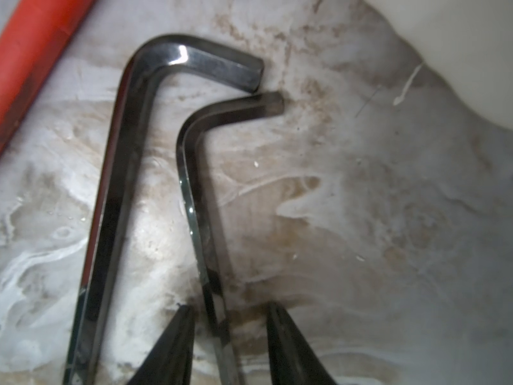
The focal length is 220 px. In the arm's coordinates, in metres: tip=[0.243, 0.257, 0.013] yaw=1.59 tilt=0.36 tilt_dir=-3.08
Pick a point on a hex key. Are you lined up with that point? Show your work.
Hex key: at (170, 54)
Going straight down, the gripper lands at: (233, 313)
Gap right in the image ≈ -0.023 m
Gap up in the image ≈ 0.097 m
Image right, in the arm's axes = (cos(yaw), sin(yaw)) = (cos(1.59), sin(1.59)) = (-0.019, 1.000)
Image up, in the arm's axes = (-sin(yaw), cos(yaw)) = (-1.000, -0.019)
Move = gap right × image right + gap up × image up = -0.023 × (-0.019, 1.000) + 0.097 × (-1.000, -0.019) = (-0.097, -0.025) m
Target = tip + move = (0.243, 0.257) + (-0.097, -0.025) = (0.146, 0.232) m
Length of the move = √((-0.097)² + (-0.025)²) = 0.100 m
Lined up (within 0.02 m)? 0.100 ≥ 0.02, so no
